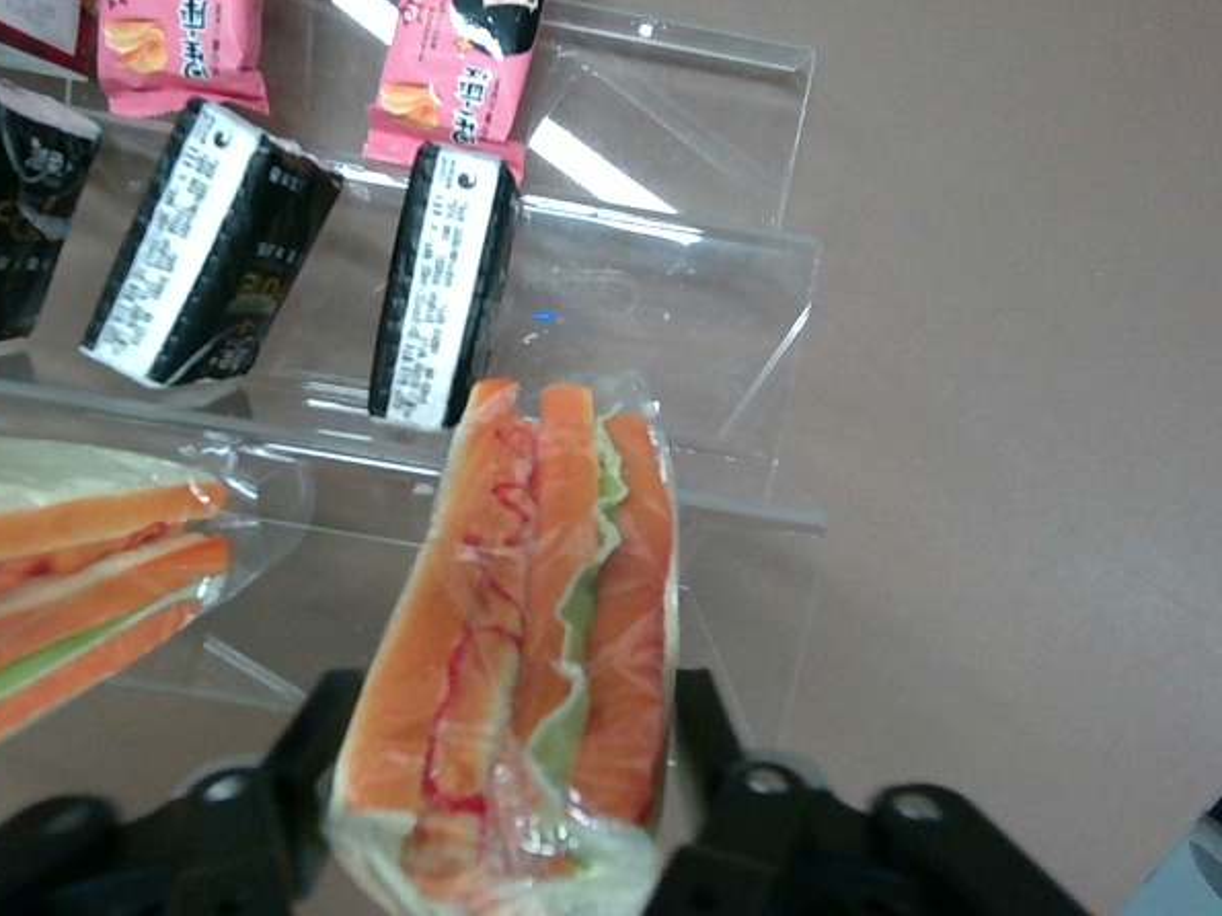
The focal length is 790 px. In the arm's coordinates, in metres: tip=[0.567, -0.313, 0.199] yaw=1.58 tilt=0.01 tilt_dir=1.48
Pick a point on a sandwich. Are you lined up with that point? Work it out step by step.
Sandwich: at (498, 773)
Going straight down, the gripper lands at: (524, 696)
Error right in the picture ≈ -0.001 m
Error up in the picture ≈ 0.008 m (measured parallel to the ground, though from here the point appears below the landing spot)
Picture right, in the arm's axes = (cos(yaw), sin(yaw)) = (cos(1.58), sin(1.58)) = (-0.009, 1.000)
Picture up, in the arm's axes = (-sin(yaw), cos(yaw)) = (-1.000, -0.009)
Move = error right × picture right + error up × picture up = -0.001 × (-0.009, 1.000) + 0.008 × (-1.000, -0.009) = (-0.008, -0.001) m
Target = tip + move = (0.567, -0.313) + (-0.008, -0.001) = (0.559, -0.314) m
Length of the move = √((-0.008)² + (-0.001)²) = 0.008 m
Lined up (within 0.02 m)? 0.008 < 0.02, so yes
